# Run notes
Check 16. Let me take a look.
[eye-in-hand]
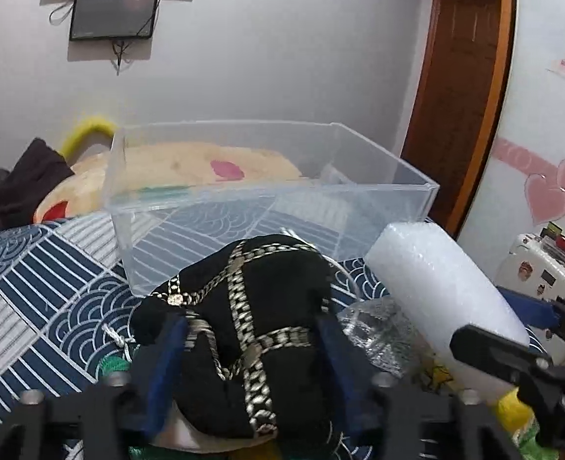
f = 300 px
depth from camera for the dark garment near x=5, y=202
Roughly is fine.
50 cm.

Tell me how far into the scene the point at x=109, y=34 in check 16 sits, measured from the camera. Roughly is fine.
Maybe 97 cm.

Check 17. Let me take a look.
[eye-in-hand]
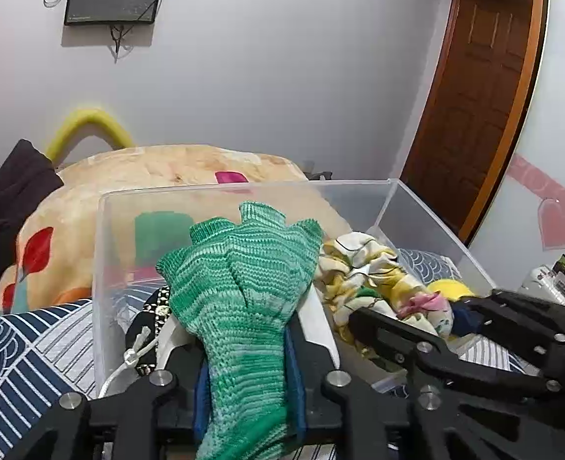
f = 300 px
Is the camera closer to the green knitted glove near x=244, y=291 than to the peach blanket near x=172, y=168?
Yes.

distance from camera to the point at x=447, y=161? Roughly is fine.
Maybe 184 cm.

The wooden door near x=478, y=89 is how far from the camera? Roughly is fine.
Around 152 cm.

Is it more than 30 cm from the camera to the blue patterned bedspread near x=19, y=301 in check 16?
No.

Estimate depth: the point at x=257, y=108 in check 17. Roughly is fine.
Roughly 151 cm.

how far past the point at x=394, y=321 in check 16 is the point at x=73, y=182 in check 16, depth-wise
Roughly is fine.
Roughly 34 cm farther from the camera.

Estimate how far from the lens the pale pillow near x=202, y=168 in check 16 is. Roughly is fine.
The camera is 31 cm from the pale pillow near x=202, y=168 in check 16.

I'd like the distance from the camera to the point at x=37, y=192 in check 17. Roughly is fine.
Somewhere near 49 cm.

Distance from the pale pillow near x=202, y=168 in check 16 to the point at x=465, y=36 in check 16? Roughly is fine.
Close to 223 cm.

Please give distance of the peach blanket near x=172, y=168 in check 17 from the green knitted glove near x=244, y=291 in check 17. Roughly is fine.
Roughly 64 cm.

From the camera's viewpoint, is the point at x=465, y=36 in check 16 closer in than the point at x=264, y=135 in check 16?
No.

